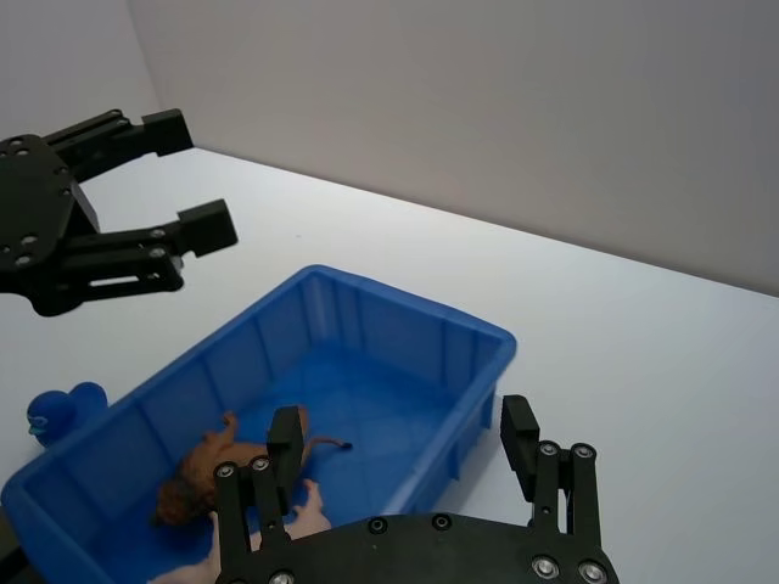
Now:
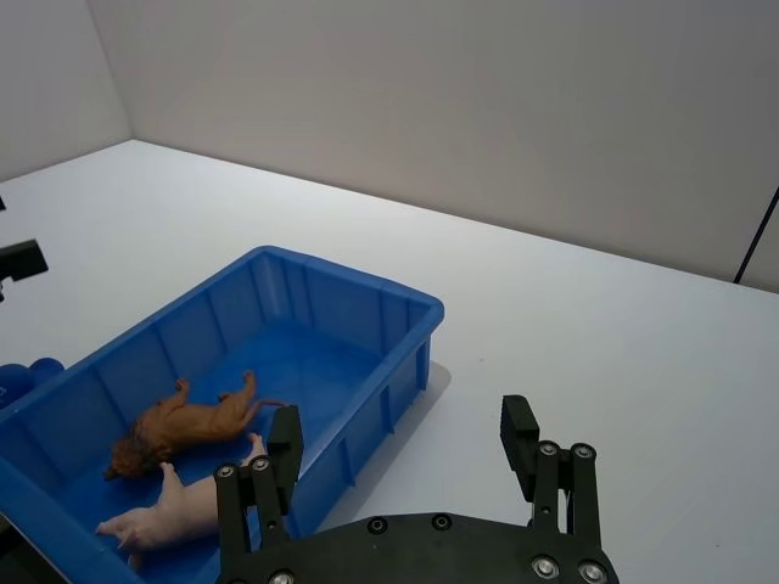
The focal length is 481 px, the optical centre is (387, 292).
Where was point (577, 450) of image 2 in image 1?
on the gripper
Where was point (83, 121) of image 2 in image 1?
hidden
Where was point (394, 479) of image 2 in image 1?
hidden
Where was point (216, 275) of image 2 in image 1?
[264, 298]
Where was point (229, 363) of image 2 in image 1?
[276, 391]
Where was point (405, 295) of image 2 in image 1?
[473, 326]
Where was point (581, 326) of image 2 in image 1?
[657, 358]
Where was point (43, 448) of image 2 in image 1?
[85, 491]
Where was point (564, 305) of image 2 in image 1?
[636, 333]
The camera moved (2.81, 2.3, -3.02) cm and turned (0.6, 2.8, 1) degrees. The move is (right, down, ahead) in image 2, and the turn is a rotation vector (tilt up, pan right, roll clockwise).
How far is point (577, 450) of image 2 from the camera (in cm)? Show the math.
In image 1: it moves with the camera, so can't triangulate
Depth: about 14.8 cm
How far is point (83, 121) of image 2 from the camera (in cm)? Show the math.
In image 1: hidden, so can't triangulate
Depth: about 78.9 cm
